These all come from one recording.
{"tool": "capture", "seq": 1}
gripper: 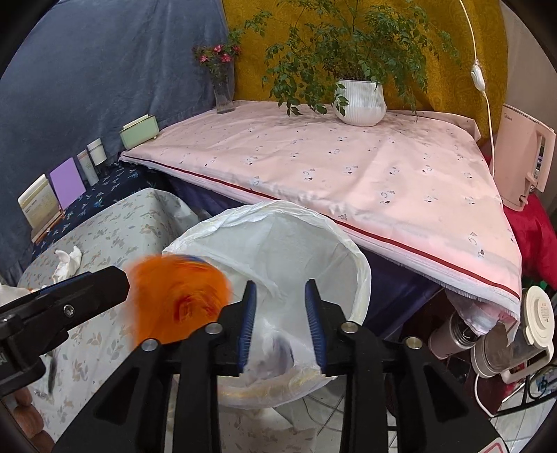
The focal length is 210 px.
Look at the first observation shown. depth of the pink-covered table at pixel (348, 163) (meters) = 0.344
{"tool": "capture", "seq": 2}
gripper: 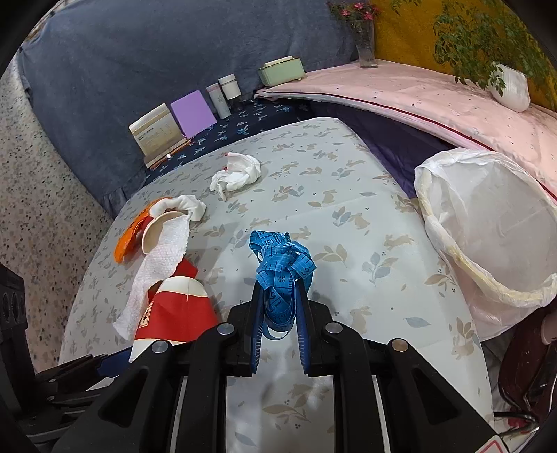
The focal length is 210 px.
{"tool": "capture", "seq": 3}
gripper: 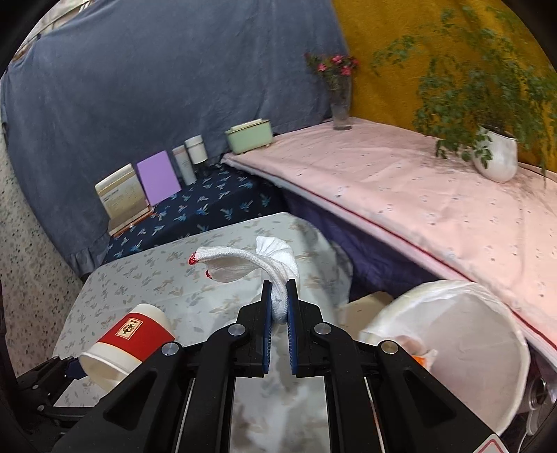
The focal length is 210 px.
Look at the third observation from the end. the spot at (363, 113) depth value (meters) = 0.481
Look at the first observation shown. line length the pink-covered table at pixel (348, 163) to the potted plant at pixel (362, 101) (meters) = 0.276
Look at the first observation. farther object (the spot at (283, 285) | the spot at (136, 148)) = spot at (136, 148)
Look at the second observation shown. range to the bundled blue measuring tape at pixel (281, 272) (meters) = 0.115
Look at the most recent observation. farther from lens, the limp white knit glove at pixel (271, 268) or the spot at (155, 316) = spot at (155, 316)
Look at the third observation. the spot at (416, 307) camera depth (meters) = 0.232
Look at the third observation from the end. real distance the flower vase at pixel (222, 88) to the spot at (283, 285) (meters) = 1.050
